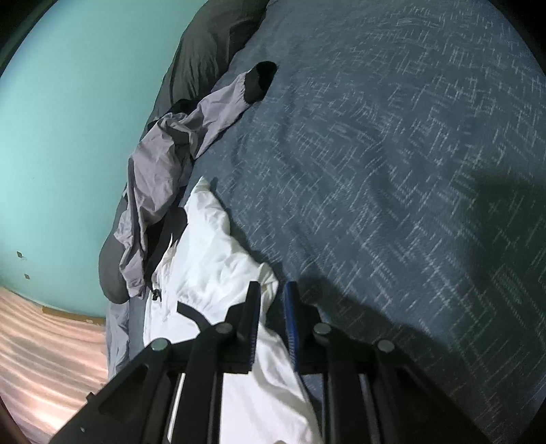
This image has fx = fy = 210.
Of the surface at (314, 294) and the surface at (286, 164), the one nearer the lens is the surface at (314, 294).
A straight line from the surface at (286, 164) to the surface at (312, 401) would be 18cm long.
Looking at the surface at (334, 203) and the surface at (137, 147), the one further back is the surface at (137, 147).
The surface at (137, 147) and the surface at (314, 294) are 52cm apart.
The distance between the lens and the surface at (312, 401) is 10cm.
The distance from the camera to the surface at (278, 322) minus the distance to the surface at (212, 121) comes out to -26cm.
